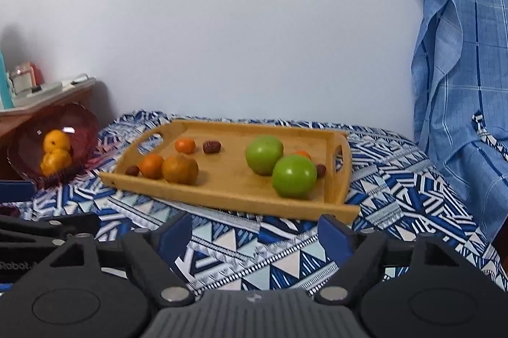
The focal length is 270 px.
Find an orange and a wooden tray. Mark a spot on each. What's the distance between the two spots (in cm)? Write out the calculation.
Orange: at (181, 169), depth: about 35.1 cm
Wooden tray: at (221, 193), depth: about 33.2 cm
Offset across the image: about 6.3 cm
Depth offset = 35.1 - 33.2 = 1.9 cm
Straight-line distance = sqrt(offset across the image^2 + depth offset^2) = sqrt(6.3^2 + 1.9^2) = 6.6 cm
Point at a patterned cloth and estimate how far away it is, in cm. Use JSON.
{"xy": [235, 251], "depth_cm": 28.1}
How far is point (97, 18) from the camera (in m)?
0.67
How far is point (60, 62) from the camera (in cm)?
75.1
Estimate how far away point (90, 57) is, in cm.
73.2
